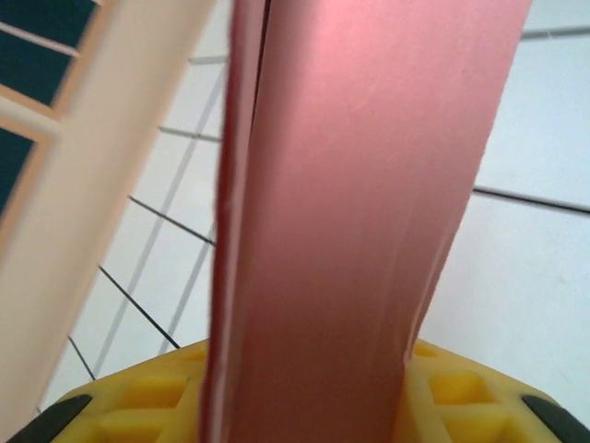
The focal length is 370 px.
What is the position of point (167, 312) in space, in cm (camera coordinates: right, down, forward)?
(-12.5, 8.8, 36.0)

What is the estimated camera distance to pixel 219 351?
7.0 centimetres

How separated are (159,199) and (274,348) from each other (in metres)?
0.400

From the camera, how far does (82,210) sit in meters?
0.483

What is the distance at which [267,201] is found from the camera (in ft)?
0.202

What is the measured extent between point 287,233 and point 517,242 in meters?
0.173

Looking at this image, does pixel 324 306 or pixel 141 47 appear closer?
pixel 324 306

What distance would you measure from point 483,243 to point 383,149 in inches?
6.55

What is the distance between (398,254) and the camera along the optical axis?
6.5 cm

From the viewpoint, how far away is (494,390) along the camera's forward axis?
0.214 ft

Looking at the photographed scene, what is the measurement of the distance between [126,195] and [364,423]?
49.0 centimetres

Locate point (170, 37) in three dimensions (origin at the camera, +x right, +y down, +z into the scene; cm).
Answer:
(-16.9, -25.5, 49.6)

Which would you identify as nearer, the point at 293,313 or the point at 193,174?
the point at 293,313

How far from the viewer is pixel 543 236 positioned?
18.2 centimetres

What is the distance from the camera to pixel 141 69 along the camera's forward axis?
1.589 feet

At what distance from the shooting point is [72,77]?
0.436 m

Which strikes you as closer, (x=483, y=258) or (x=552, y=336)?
(x=552, y=336)

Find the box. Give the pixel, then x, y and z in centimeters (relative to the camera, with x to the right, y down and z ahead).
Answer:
[350, 231], at (1.0, 0.1, 6.3)
